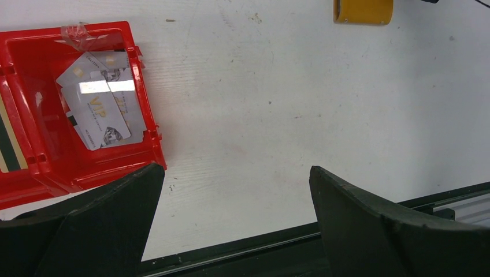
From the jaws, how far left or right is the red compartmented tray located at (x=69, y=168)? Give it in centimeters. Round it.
left by 20 centimeters

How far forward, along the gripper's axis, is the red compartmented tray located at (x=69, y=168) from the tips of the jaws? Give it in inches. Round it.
3 inches

